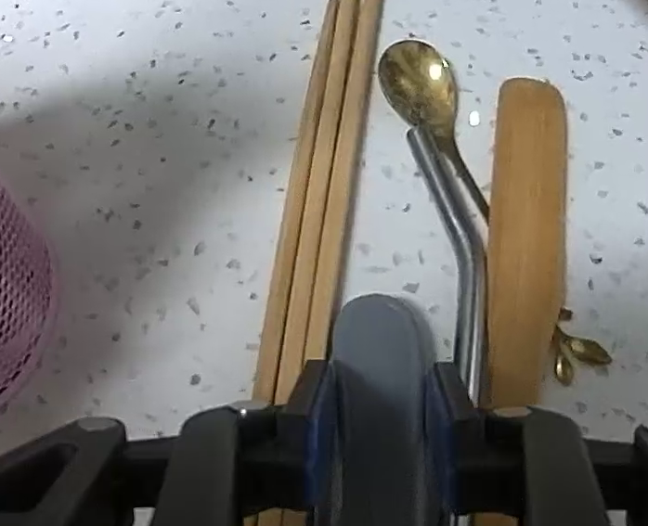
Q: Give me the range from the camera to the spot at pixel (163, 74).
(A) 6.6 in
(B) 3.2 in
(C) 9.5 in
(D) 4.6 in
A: C
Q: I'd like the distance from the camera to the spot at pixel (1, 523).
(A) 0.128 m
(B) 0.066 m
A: B
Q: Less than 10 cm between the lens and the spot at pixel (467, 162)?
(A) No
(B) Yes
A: A
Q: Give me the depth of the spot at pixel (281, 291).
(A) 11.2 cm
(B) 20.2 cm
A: B
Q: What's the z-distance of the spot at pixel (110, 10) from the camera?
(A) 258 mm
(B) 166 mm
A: A
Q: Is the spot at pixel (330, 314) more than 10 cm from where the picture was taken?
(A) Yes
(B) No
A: A
